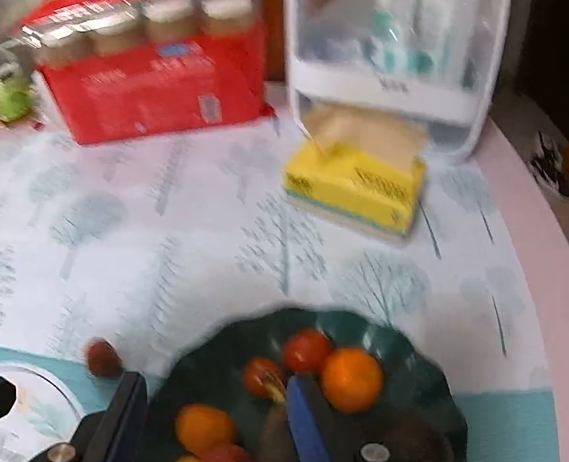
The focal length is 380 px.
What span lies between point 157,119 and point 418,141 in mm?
332

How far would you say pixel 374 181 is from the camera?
1.167ft

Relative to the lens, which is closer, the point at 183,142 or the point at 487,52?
the point at 487,52

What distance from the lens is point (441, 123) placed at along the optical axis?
1.460 ft

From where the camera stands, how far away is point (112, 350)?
0.860ft

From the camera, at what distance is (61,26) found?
1.152 feet

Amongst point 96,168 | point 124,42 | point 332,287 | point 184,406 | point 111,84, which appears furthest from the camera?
point 96,168

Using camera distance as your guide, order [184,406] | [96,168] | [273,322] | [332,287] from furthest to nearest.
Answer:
1. [96,168]
2. [332,287]
3. [273,322]
4. [184,406]

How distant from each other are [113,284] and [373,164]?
0.912 ft

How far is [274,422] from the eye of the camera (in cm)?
22.0

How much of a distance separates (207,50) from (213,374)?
0.359 m

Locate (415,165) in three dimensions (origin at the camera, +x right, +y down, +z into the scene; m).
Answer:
(0.139, -0.071, 0.377)

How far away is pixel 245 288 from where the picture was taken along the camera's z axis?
33.5cm

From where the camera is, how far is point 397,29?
1.285ft

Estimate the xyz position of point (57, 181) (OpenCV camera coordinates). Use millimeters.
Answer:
(-300, -76, 440)

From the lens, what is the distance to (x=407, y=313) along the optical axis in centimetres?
32.3

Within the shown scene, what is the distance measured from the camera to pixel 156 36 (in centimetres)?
39.0

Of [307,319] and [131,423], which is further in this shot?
[307,319]

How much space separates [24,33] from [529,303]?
2.160ft

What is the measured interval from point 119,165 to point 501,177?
52.3cm

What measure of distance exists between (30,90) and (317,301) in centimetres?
60.3

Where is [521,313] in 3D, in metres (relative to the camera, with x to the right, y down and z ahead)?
(0.248, 0.073, 0.326)

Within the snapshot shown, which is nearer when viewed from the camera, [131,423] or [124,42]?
[131,423]
